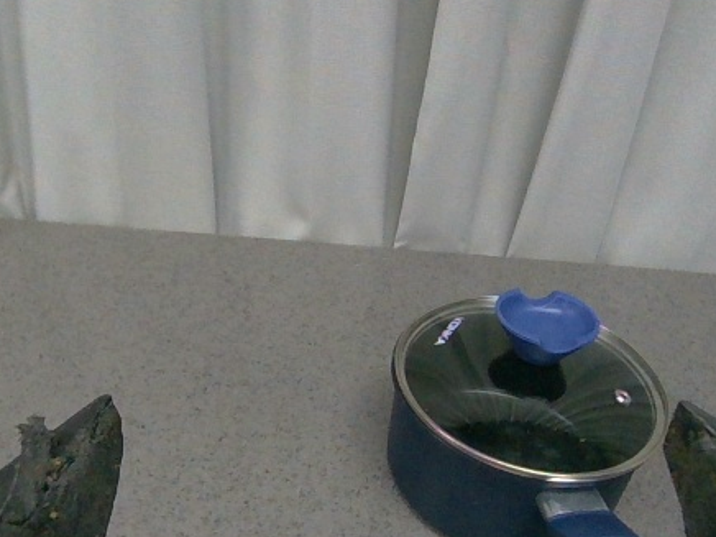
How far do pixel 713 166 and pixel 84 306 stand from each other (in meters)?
0.631

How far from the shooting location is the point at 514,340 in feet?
1.283

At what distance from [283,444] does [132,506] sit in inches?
4.37

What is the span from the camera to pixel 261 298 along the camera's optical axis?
62.5 centimetres

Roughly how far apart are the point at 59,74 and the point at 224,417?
39.1cm

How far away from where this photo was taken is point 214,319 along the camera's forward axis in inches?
23.19

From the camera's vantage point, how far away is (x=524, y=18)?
2.021 feet

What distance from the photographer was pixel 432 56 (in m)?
0.604

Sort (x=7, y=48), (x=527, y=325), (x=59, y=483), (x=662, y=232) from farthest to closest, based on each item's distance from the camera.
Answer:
(x=662, y=232) → (x=7, y=48) → (x=527, y=325) → (x=59, y=483)

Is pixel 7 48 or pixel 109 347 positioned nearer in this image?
pixel 109 347

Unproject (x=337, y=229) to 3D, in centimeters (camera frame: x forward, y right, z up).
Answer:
(71.7, -2.3, 4.2)

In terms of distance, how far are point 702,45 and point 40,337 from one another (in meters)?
0.651

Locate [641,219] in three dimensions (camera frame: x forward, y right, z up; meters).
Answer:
(0.716, 0.303, 0.052)

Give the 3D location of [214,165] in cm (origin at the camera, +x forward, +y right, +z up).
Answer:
(69.8, -15.3, 11.0)

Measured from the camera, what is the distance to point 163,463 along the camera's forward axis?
1.435 feet

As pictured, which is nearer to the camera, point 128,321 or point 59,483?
point 59,483

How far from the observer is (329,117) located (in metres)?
0.650

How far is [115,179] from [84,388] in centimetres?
27.7

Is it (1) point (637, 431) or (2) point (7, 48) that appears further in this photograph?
(2) point (7, 48)

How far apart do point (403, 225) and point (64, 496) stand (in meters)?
0.645

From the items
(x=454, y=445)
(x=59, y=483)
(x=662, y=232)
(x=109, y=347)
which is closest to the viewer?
(x=59, y=483)

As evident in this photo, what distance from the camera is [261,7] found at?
2.000ft

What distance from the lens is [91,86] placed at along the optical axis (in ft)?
2.113
